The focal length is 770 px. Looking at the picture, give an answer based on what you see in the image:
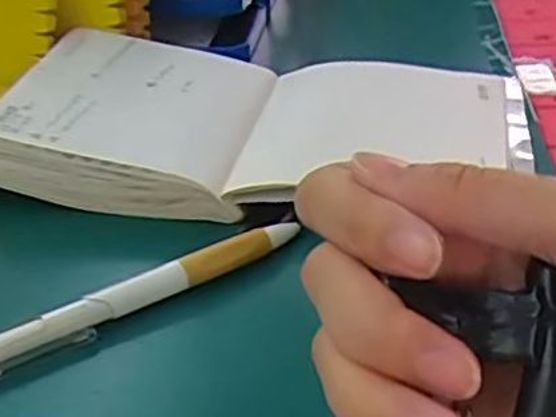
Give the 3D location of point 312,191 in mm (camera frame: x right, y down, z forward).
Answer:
(9, -4, 200)

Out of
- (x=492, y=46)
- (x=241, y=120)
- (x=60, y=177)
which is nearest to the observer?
(x=60, y=177)

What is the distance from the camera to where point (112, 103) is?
375mm

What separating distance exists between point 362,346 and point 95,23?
335 mm

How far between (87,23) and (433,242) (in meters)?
0.331

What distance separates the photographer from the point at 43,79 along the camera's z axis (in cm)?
37.9

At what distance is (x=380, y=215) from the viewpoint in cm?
17.9

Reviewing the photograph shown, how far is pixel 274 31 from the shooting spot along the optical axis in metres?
0.570

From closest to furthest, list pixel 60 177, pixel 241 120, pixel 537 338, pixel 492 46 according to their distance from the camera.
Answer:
pixel 537 338 → pixel 60 177 → pixel 241 120 → pixel 492 46

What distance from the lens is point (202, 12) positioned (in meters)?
0.487

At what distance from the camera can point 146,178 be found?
0.326m

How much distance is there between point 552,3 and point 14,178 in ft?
1.216

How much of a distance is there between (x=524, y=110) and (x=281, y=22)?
0.247m

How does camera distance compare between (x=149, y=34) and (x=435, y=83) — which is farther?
(x=149, y=34)

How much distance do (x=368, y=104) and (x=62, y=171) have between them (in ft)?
0.517

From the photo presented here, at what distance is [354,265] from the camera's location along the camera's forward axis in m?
0.182

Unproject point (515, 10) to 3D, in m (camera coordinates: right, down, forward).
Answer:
(0.153, -0.128, 0.505)

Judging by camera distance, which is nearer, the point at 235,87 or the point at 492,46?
the point at 235,87

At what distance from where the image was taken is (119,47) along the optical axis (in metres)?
0.418

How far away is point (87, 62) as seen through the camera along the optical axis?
0.400 m

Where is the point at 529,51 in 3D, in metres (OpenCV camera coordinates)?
(0.144, -0.090, 0.446)

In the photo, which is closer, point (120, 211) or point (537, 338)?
point (537, 338)

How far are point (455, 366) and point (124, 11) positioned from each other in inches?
13.57
